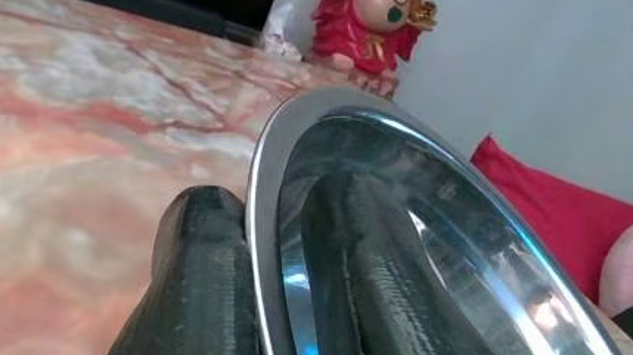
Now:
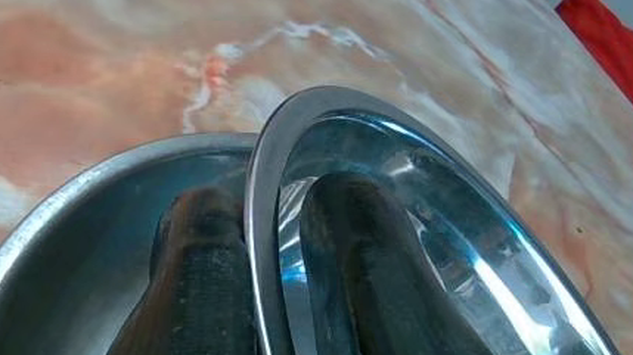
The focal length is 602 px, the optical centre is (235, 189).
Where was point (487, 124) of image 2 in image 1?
hidden
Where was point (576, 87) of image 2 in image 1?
hidden
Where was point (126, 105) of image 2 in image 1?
[101, 343]
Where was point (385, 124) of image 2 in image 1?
on the gripper
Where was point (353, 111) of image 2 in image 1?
on the gripper
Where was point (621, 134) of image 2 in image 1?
hidden
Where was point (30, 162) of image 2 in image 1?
out of view
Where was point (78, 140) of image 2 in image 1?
out of view
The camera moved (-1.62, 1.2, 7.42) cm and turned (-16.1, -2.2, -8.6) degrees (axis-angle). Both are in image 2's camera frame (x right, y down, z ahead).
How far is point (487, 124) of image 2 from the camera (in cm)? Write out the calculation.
In image 1: hidden, so can't triangulate
Estimated depth ≈ 34.2 cm
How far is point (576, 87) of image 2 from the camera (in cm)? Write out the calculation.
In image 1: hidden, so can't triangulate
Estimated depth ≈ 46.8 cm
